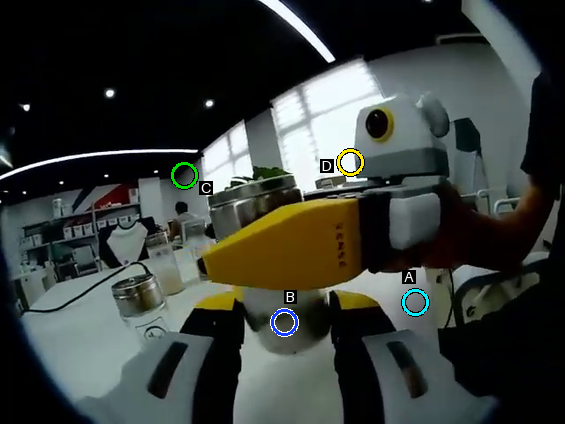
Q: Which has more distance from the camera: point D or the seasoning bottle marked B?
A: point D
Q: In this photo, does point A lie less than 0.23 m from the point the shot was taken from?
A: Yes.
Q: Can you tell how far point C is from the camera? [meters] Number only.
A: 4.61
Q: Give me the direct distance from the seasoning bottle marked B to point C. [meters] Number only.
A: 5.49
